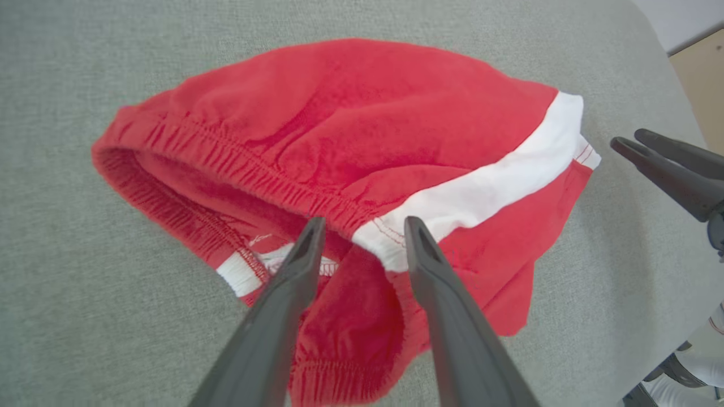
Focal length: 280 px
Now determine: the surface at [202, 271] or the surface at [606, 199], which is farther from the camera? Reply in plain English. Seen from the camera, of the surface at [202, 271] and the surface at [606, 199] the further one is the surface at [606, 199].
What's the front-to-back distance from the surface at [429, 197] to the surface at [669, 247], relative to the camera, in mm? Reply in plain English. The difference in camera distance, the surface at [669, 247] minus the surface at [429, 197], is 128 mm.
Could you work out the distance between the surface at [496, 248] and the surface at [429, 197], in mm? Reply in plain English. The distance from the surface at [496, 248] to the surface at [429, 197] is 48 mm.
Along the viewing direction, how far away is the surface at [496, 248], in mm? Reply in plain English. The camera sees the surface at [496, 248] at a depth of 142 mm.
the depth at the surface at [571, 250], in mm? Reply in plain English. The z-distance from the camera to the surface at [571, 250] is 209 mm.
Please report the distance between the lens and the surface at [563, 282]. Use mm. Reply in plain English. The z-distance from the camera to the surface at [563, 282] is 202 mm.
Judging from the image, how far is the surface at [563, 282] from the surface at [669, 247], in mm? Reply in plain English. In the real scene, the surface at [563, 282] and the surface at [669, 247] are separated by 160 mm, point to point.
